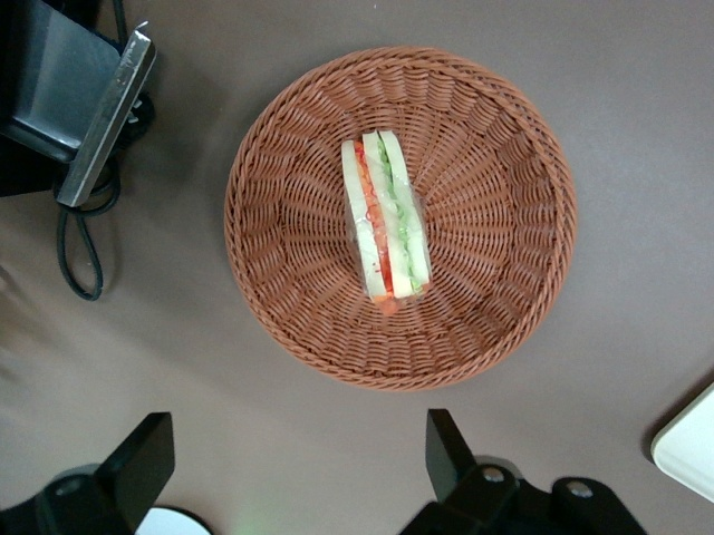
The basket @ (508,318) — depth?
Close to 38.6 cm.
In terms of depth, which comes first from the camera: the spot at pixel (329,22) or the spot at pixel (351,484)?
The spot at pixel (329,22).
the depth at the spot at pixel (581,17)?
It's roughly 34.7 cm from the lens.
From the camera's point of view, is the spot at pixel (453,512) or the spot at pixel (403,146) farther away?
The farther one is the spot at pixel (403,146).
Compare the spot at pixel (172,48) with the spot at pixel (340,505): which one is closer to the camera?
Should be the spot at pixel (172,48).
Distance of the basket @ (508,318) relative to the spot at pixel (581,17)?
~25.5 cm
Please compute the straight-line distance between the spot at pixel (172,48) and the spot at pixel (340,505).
I get 53.1 cm.
